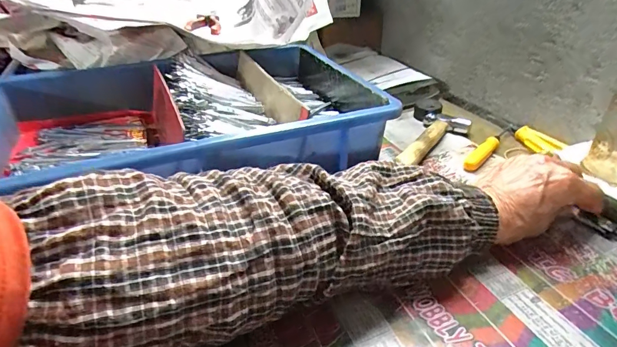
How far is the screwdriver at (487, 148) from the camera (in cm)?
44.9
